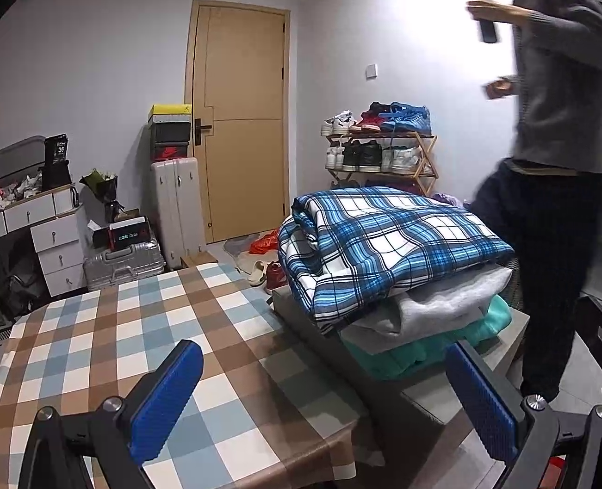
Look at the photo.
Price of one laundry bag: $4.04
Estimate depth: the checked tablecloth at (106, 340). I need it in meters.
Its depth is about 0.45 m.
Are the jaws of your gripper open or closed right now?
They are open.
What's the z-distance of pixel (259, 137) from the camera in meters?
Pixel (259, 137) sits about 2.19 m away.
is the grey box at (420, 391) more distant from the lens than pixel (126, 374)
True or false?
false
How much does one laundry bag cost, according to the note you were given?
One laundry bag costs $4.04.
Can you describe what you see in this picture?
I see a room with a table covered in a checked cloth, a stack of folded fabrics on a grey surface, a shoe rack, a suitcase by a closed door and a person standing on the right, with my two grippers in the foreground.
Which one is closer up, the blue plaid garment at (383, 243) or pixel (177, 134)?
It's the blue plaid garment at (383, 243).
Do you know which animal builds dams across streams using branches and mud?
Beavers build dams from branches and mud.
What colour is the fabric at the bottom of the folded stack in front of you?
It is turquoise green.
